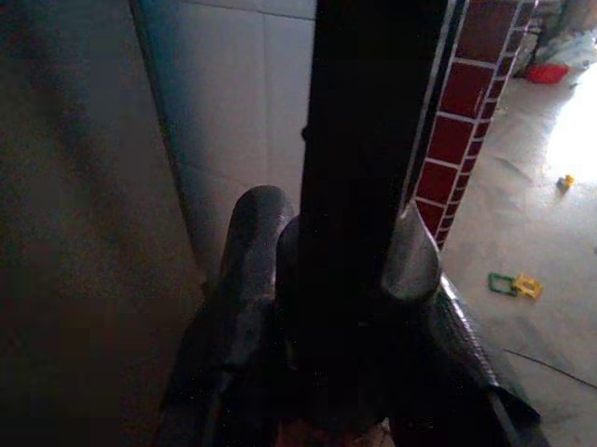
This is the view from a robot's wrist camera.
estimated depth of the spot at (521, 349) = 914 mm
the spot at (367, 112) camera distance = 61 mm
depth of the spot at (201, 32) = 440 mm
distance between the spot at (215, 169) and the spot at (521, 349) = 837 mm
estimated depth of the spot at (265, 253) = 73 mm
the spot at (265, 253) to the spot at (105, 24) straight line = 365 mm
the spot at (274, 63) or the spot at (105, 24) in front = the spot at (105, 24)
